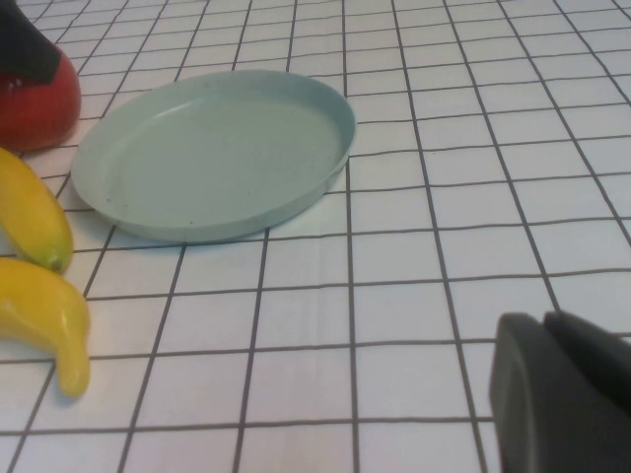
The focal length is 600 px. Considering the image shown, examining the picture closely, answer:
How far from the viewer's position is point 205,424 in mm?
252

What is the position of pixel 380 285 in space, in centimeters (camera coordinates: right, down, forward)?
(3.3, 1.8, 29.8)

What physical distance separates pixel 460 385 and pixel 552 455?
188mm

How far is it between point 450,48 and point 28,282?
35.3cm

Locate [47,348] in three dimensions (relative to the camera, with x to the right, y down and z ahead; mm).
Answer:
(-122, 46, 278)

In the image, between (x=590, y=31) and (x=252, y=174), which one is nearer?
(x=252, y=174)

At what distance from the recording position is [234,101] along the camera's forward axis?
0.44m

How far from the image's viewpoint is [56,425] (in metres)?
0.26

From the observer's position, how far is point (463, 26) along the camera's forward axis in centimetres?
50.3

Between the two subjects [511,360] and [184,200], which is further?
[184,200]

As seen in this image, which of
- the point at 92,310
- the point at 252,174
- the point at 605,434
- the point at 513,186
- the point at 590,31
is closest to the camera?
the point at 605,434

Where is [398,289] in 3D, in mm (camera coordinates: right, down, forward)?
(42, 20, 295)

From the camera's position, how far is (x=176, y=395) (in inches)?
10.41

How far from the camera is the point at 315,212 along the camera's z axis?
0.34 m

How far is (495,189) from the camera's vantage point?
1.122ft

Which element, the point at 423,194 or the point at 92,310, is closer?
the point at 92,310

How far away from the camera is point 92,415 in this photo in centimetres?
26.2

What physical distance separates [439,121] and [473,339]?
18.3 cm

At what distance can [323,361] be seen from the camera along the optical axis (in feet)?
0.88

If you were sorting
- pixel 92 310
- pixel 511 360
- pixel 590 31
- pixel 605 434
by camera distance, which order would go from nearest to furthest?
1. pixel 605 434
2. pixel 511 360
3. pixel 92 310
4. pixel 590 31

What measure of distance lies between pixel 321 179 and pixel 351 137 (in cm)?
4.6

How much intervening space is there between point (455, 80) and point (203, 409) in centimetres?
30.3

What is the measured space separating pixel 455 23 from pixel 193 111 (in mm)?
236
